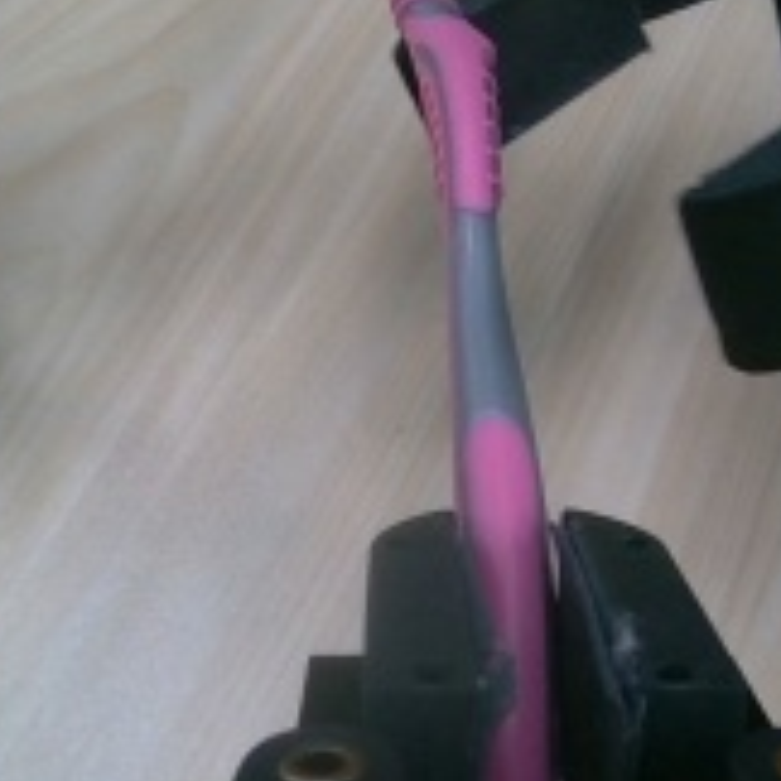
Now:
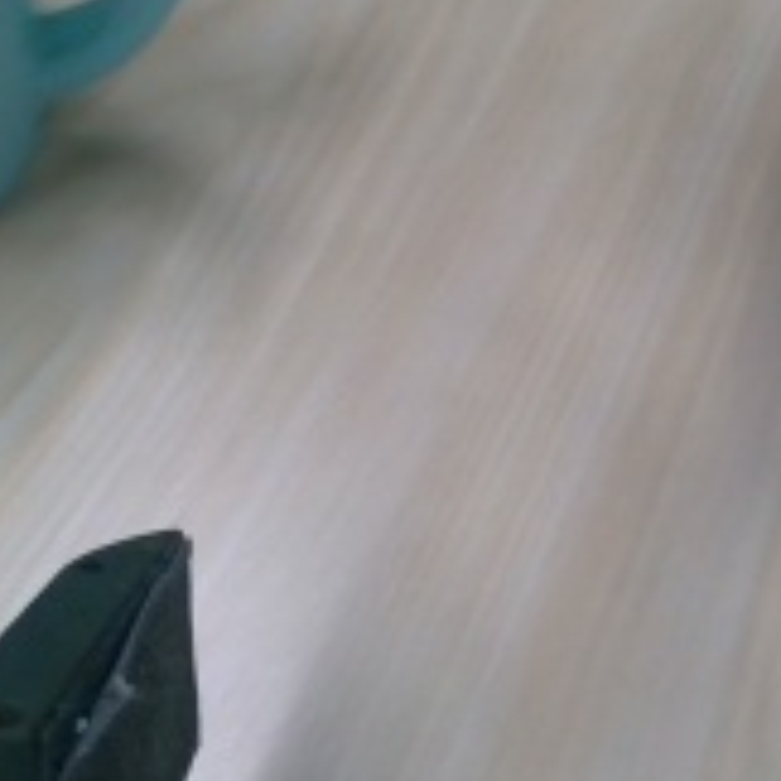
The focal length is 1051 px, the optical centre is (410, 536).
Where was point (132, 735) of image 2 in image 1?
on the gripper
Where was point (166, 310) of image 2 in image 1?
out of view
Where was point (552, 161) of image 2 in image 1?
[370, 345]
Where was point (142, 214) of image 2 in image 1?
out of view
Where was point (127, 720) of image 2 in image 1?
on the gripper
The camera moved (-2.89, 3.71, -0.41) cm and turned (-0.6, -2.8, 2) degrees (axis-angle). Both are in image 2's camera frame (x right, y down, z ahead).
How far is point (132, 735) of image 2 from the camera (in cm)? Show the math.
Same point in image 1: it moves with the camera, so can't triangulate
Depth ≈ 8.5 cm
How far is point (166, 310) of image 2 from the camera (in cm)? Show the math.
Same point in image 1: out of view, so can't triangulate
Depth ≈ 18.6 cm
